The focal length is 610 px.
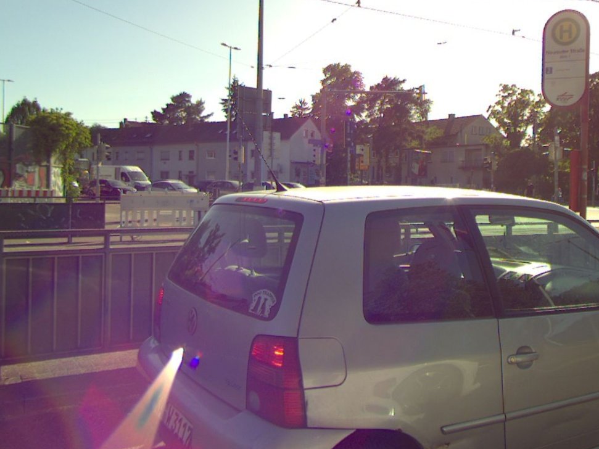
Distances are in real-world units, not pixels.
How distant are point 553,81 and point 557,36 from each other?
1.73 feet

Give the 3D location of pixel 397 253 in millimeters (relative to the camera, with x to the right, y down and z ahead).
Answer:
(641, 181, 3976)

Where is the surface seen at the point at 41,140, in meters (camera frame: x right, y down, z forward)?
(-11.53, -3.62, 26.94)

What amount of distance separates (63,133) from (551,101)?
2482 centimetres

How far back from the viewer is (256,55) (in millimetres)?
31708

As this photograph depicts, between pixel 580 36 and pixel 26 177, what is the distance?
959 inches

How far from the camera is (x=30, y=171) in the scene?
26.6 meters

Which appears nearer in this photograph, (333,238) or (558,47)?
(333,238)

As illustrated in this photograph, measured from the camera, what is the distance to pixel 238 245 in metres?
2.86

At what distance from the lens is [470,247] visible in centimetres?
262

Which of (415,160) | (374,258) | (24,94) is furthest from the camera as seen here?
(415,160)

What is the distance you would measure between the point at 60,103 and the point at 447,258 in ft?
91.9

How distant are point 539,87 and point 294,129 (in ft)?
227

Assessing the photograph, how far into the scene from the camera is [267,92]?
33.0 m

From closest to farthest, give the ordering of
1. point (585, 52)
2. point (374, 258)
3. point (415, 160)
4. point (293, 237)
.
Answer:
point (293, 237)
point (374, 258)
point (585, 52)
point (415, 160)

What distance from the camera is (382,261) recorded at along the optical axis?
3409 millimetres

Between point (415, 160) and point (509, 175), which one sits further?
point (509, 175)

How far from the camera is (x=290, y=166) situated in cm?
7539

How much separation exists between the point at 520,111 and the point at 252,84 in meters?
48.9

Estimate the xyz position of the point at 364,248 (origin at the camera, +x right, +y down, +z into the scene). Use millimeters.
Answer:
(338, 119, 3160)

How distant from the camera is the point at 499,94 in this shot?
236 ft

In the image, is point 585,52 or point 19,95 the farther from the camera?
point 19,95

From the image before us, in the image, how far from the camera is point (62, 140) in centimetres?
2987
